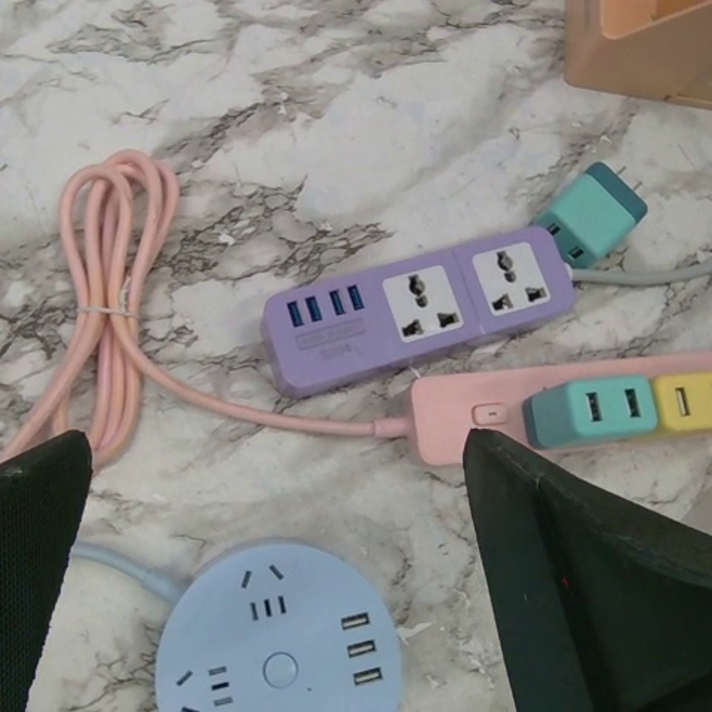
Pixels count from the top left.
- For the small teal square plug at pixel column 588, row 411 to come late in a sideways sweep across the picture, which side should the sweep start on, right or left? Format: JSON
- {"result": "left"}
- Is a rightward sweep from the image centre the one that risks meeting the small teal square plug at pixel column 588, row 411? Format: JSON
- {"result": "yes"}
